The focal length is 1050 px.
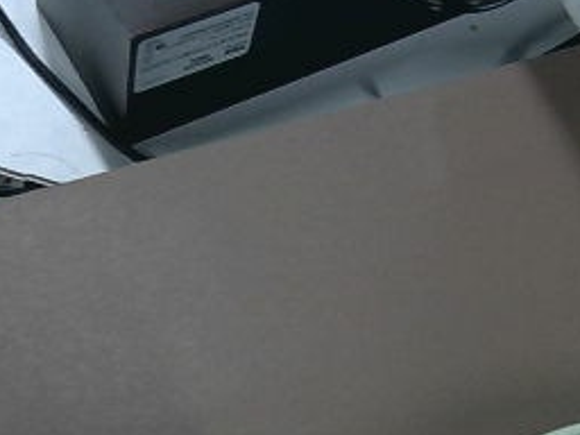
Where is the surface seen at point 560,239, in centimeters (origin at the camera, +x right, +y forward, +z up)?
(8.1, 31.4, -0.7)

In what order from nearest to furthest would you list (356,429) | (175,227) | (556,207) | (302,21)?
(356,429), (175,227), (556,207), (302,21)

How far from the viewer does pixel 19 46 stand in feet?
1.380

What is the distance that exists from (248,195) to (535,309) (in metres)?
0.089

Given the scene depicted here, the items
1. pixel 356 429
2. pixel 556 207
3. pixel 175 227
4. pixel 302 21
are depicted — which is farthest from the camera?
pixel 302 21

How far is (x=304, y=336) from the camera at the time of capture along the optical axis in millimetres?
283

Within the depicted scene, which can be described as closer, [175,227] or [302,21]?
[175,227]

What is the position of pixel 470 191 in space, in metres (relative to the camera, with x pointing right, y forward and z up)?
(0.054, 0.316, 0.008)

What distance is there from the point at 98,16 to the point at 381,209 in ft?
0.449

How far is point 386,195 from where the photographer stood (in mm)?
310

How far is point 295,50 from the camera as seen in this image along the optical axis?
42.1 centimetres

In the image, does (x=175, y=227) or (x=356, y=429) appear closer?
(x=356, y=429)

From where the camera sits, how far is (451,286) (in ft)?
0.980

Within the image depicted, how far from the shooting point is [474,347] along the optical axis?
0.290 metres

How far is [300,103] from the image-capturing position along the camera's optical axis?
43.9 cm

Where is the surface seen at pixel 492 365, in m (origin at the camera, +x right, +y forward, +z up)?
(0.057, 0.288, -0.041)

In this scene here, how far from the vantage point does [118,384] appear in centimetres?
26.7

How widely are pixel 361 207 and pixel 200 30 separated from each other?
4.35 inches

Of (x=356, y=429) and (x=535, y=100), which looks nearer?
(x=356, y=429)

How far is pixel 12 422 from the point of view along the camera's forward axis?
25.7cm

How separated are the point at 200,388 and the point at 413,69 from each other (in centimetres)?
22.8

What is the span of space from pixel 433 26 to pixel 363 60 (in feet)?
0.122
